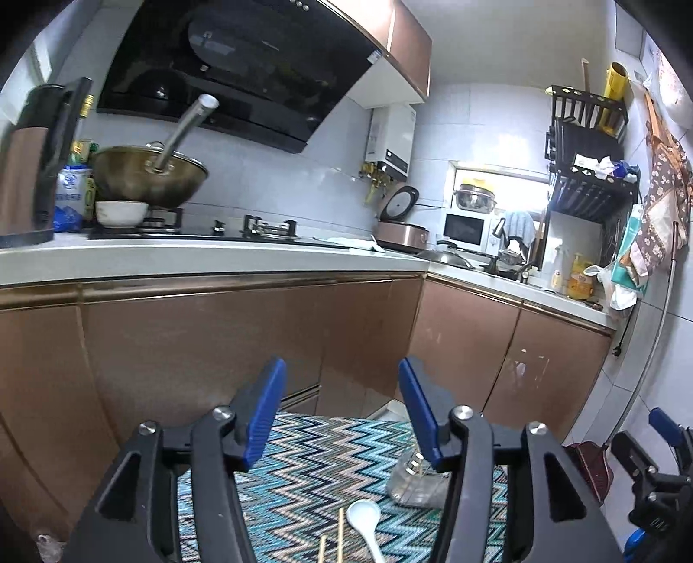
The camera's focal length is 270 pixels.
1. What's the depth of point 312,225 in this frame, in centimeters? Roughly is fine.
130
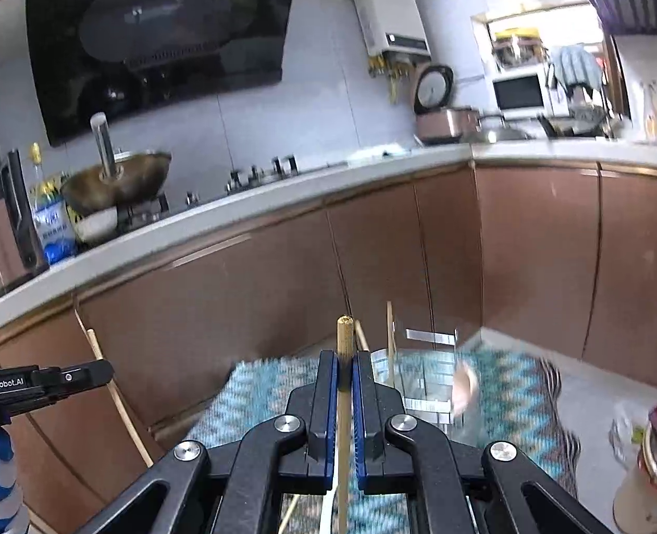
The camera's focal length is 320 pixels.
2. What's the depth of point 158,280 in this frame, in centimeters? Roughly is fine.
55
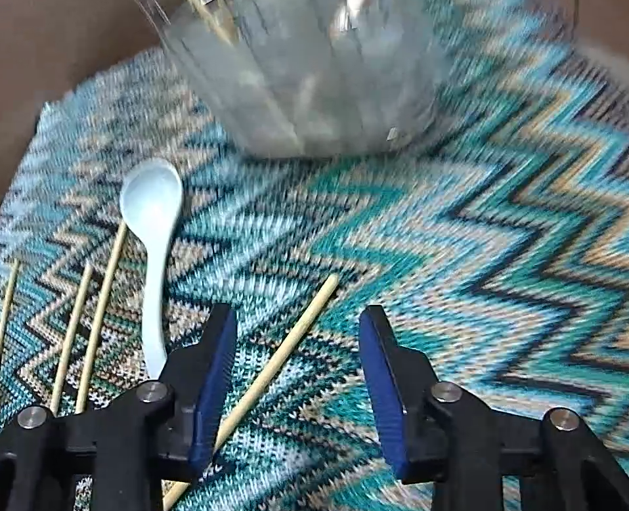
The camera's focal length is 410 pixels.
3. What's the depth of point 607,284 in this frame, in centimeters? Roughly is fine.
15
